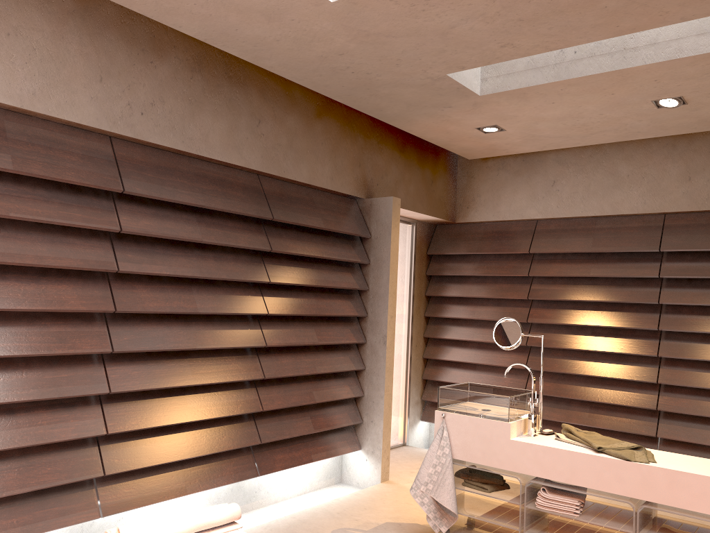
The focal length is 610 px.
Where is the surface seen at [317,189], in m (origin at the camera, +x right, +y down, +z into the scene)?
(-0.26, -0.53, 4.24)

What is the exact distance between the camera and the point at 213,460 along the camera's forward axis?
3.42 m

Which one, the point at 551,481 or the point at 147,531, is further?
the point at 551,481

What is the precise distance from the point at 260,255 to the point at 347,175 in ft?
3.31

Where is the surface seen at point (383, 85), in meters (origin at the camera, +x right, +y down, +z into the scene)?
(0.16, -1.05, 3.57)

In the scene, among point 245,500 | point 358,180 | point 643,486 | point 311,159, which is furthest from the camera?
point 358,180

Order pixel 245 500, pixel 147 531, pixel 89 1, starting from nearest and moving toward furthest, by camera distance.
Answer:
pixel 147 531 < pixel 89 1 < pixel 245 500

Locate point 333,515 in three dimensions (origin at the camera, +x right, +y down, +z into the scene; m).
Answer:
(-0.13, 1.44, 3.56)

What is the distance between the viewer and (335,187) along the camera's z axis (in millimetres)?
4256

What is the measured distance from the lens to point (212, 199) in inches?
132

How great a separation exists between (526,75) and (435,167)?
1.84 metres

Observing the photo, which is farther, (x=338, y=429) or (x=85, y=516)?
(x=338, y=429)

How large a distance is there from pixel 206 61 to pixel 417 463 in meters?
3.31

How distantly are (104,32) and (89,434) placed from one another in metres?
1.87

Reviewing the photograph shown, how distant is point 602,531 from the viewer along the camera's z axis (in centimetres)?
296

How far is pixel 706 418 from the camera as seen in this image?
168 inches

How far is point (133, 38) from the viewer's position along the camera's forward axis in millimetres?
3044

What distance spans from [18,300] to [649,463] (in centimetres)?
275

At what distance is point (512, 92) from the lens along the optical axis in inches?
141

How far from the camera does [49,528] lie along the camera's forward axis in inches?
104

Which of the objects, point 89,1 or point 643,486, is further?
point 89,1

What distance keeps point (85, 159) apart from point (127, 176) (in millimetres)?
209

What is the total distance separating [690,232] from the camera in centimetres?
439
